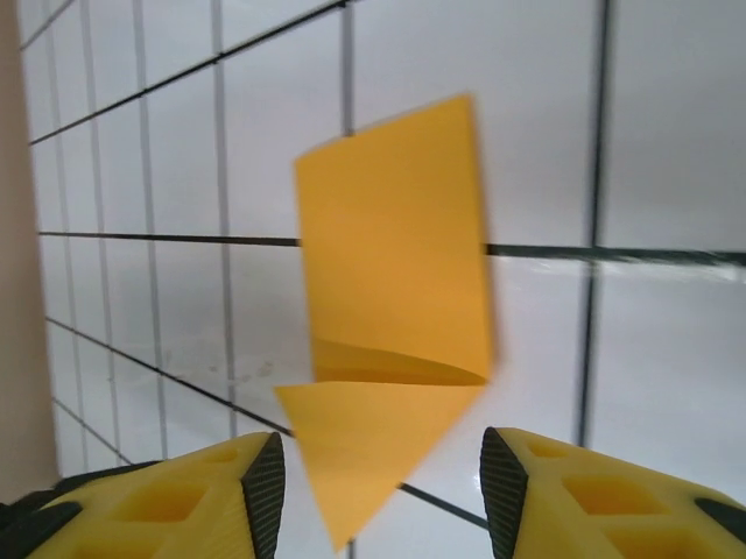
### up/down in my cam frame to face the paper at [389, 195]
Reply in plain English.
Up in the wrist-cam view.

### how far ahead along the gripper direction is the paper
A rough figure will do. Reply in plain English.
About 11 centimeters along the axis.

